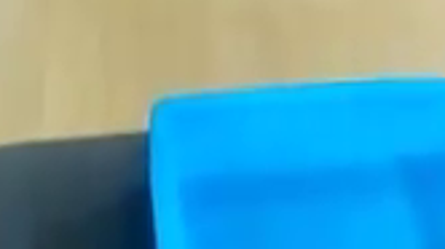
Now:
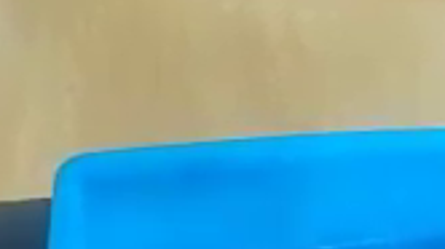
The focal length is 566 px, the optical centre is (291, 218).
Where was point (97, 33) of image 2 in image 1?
out of view
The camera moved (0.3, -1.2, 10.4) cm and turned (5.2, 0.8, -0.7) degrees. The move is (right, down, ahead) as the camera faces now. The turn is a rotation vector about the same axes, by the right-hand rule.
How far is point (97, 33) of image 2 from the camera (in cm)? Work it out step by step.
In image 1: out of view, so can't triangulate
Estimated depth ~ 127.7 cm
